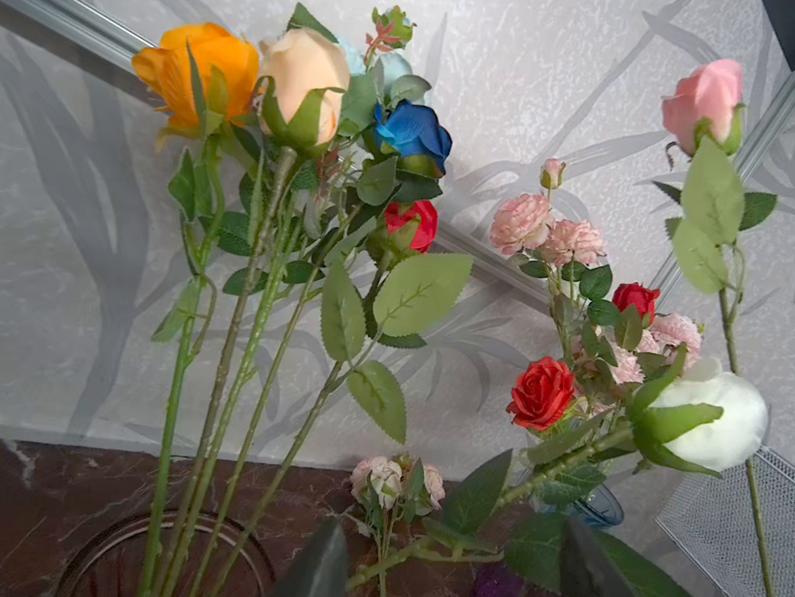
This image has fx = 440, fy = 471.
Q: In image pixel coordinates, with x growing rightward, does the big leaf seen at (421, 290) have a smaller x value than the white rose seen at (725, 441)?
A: Yes
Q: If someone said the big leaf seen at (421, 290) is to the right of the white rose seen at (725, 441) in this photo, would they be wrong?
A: Yes
